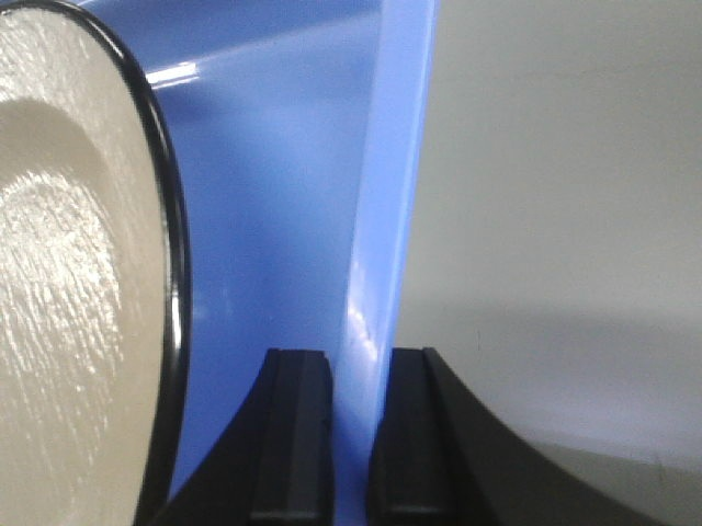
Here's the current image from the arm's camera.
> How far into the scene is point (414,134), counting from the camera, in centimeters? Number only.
11.4
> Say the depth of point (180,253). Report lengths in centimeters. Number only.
11.3
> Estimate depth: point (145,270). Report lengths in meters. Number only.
0.138
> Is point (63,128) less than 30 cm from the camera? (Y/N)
Y.
